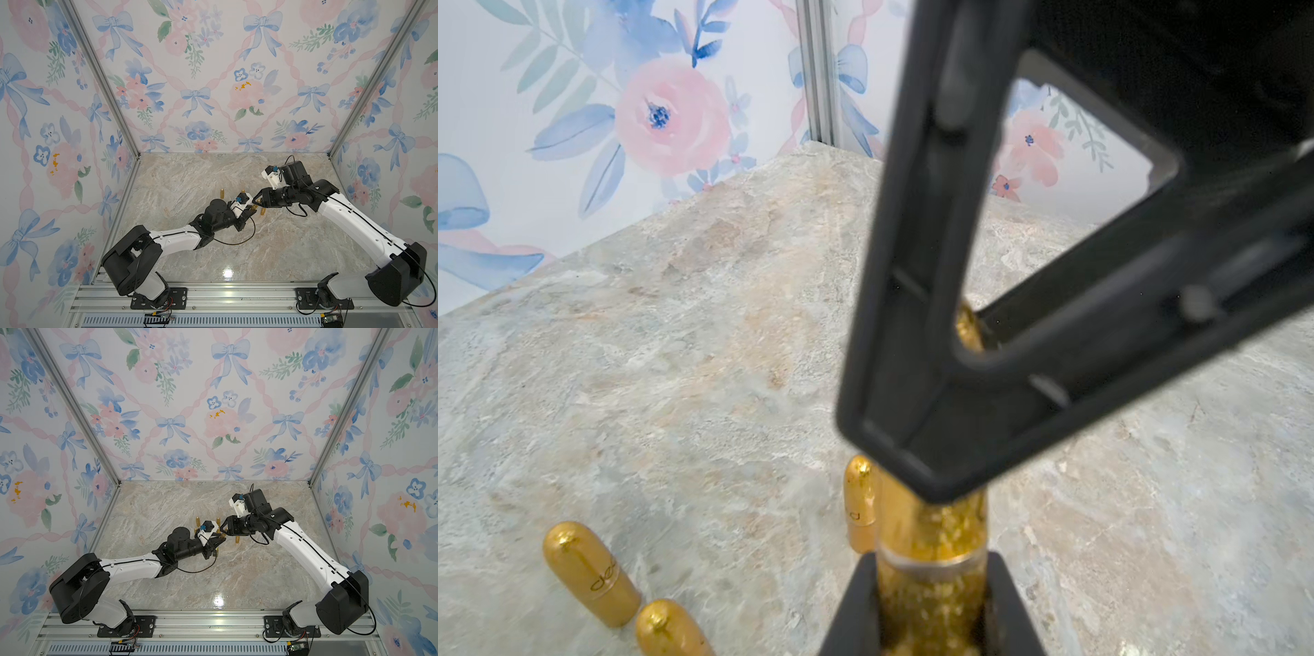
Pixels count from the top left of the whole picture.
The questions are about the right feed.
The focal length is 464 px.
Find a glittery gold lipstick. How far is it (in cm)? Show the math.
Location: (928, 632)
Opposite edges: (879, 592), (986, 589)
Apparent size = sqrt((986 - 879)^2 + (592 - 589)^2) = 107 px
Real size ≈ 1.7 cm
Depth = focal length * real size / apparent size = 464 * 1.7 / 107 = 7.4 cm
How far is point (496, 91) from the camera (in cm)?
40.0
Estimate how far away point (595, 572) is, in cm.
21.1
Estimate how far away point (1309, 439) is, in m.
0.343
